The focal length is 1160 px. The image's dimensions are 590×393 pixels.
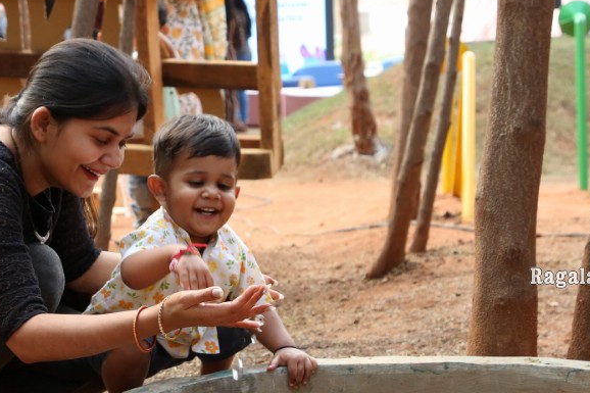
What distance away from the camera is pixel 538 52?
3.07 metres

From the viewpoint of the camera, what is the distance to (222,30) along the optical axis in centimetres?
673

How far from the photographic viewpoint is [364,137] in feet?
37.3

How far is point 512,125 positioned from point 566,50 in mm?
9639

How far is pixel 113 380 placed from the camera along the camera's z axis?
269 cm

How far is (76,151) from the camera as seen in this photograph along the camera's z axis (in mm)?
2391

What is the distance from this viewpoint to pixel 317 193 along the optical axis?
10.4m

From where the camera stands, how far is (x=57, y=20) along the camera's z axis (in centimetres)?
468

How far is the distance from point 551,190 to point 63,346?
23.5 feet

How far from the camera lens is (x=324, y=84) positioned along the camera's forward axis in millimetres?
18587

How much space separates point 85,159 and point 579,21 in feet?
21.6

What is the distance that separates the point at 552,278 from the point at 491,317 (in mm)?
1759

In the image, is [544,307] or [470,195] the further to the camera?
[470,195]

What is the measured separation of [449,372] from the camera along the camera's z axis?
2.65 meters

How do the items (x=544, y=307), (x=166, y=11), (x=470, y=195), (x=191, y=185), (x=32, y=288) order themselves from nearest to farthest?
(x=32, y=288)
(x=191, y=185)
(x=544, y=307)
(x=166, y=11)
(x=470, y=195)

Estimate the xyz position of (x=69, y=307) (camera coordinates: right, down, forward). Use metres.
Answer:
(-0.57, 0.28, 2.89)

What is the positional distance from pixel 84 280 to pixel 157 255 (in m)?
0.36

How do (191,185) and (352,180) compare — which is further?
(352,180)

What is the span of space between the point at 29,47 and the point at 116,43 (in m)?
0.37

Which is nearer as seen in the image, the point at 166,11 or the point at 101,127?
the point at 101,127

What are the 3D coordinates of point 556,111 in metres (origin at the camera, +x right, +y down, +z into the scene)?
(2.48, -0.80, 11.36)

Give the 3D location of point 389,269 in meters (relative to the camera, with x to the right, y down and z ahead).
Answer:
(0.45, 0.36, 5.67)

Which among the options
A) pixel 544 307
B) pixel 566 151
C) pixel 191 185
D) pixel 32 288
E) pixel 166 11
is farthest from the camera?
pixel 566 151
